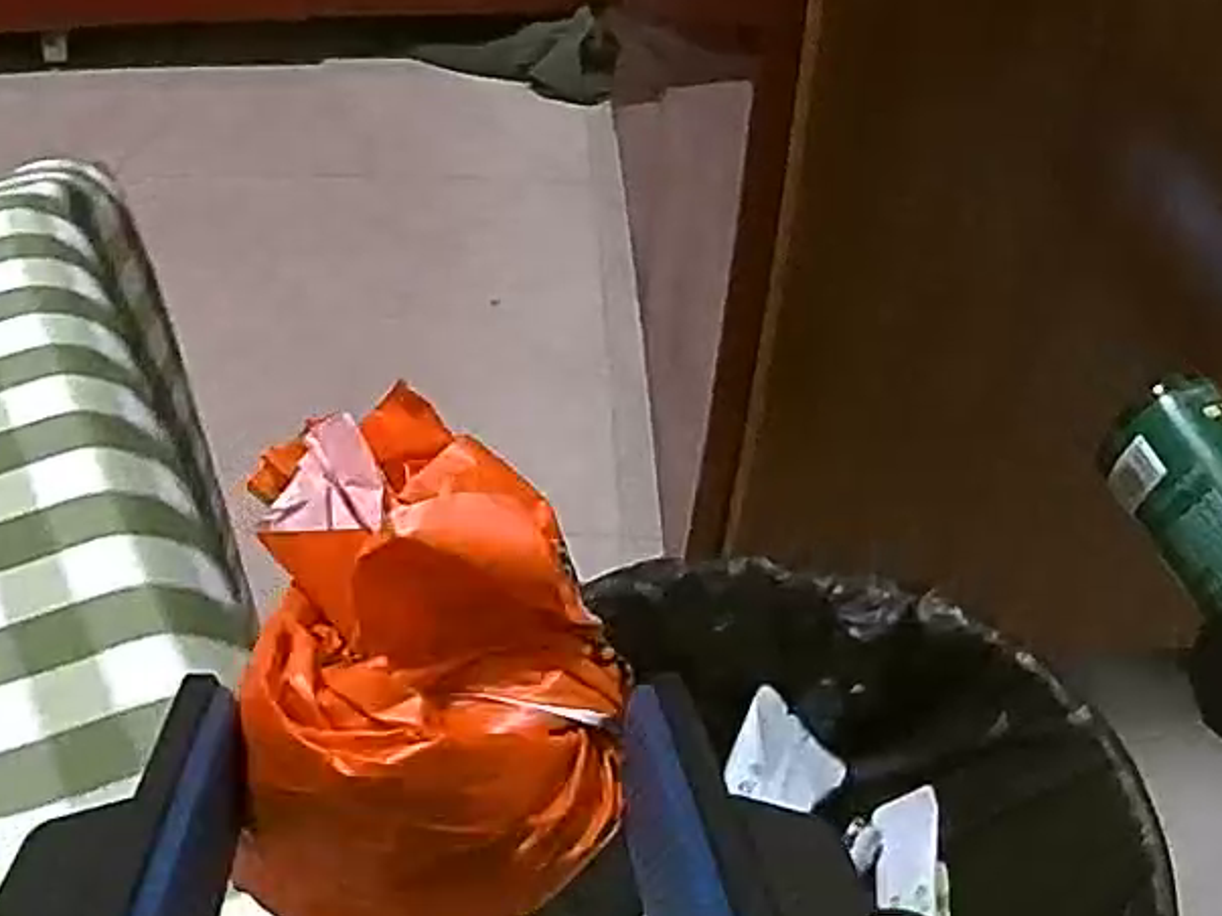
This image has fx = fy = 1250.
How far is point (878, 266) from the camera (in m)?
0.625
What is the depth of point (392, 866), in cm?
10.7
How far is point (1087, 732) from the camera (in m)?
0.321
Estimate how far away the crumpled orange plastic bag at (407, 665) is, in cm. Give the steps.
Physical size: about 3.5 cm
Edges: (251, 659), (623, 674)
Size in the image = sqrt((623 - 251)^2 + (674 - 659)^2) = 372 px
Distance = focal length * physical size / size in the image = 1250 * 3.5 / 372 = 11.8 cm
